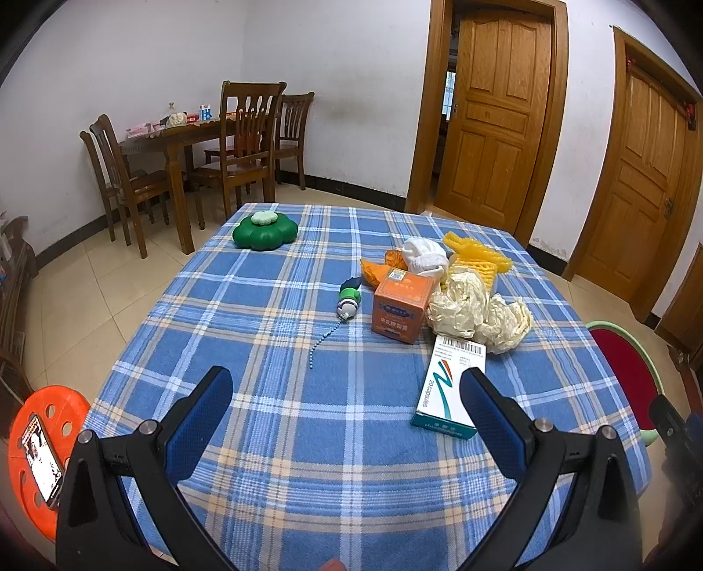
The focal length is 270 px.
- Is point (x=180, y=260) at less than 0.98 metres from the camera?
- no
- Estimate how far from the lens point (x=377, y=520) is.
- roughly 0.12 metres
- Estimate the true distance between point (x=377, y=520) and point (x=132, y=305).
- roughly 1.41 metres
